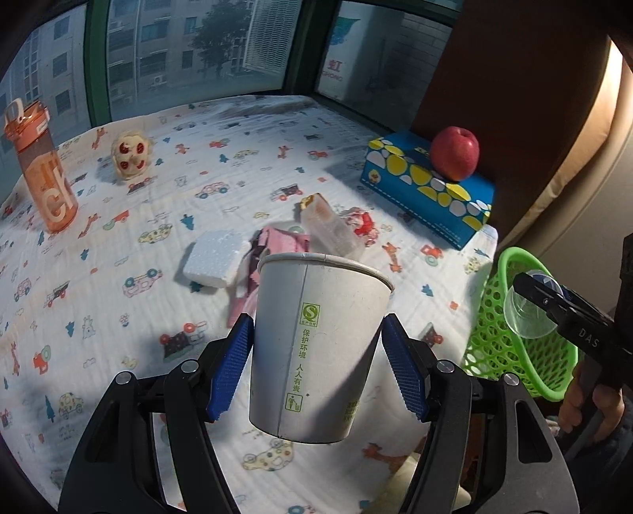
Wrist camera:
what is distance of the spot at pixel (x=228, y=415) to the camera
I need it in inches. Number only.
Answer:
6.6
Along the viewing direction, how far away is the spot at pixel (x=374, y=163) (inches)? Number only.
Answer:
14.7
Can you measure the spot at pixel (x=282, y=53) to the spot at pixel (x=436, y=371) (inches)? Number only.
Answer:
33.9
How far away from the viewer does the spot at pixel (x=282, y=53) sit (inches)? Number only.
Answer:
22.6
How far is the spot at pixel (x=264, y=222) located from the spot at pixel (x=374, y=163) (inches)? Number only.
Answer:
8.0
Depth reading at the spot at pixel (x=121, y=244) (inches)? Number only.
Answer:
9.6
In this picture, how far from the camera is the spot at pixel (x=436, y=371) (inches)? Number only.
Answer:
2.7
